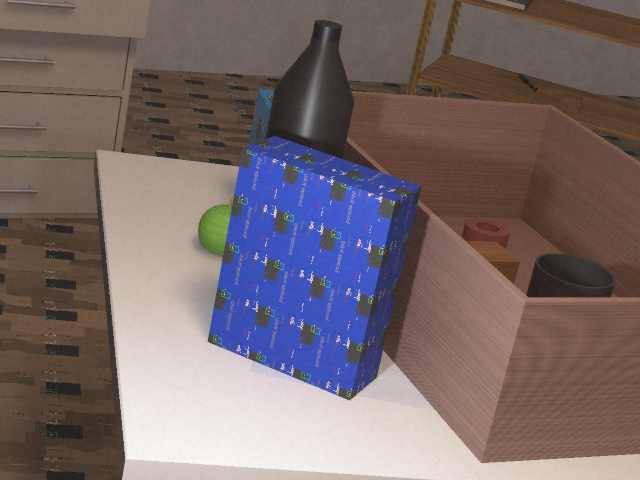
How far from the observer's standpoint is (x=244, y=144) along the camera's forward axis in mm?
4065

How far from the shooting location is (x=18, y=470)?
2.28 m

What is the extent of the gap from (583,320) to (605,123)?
5.434 ft

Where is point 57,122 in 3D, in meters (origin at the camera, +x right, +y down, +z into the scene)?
(-0.604, -0.270, 3.175)

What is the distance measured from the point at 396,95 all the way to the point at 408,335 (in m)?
0.46

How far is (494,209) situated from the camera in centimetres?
192.8

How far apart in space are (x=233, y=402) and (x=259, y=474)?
0.11 metres

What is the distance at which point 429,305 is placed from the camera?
1392 mm

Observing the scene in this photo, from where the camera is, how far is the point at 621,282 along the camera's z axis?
1.74 m

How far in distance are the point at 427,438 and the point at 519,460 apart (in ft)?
0.29

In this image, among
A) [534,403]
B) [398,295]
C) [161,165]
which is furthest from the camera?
[161,165]

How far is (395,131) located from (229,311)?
1.659 ft

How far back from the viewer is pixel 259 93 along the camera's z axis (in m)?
1.68

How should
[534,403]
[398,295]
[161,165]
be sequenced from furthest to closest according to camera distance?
[161,165] > [398,295] > [534,403]

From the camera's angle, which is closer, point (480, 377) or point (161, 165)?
point (480, 377)

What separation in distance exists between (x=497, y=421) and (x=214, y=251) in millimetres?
465

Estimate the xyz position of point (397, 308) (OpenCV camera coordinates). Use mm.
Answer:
(82, 72, 1453)

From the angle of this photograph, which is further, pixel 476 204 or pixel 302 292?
pixel 476 204

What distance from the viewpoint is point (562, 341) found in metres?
1.27

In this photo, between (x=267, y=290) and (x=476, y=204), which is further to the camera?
(x=476, y=204)

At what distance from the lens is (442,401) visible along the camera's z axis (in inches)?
53.74

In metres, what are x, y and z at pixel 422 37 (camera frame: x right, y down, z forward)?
(0.214, -0.422, 2.878)

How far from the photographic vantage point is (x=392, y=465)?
1263 millimetres
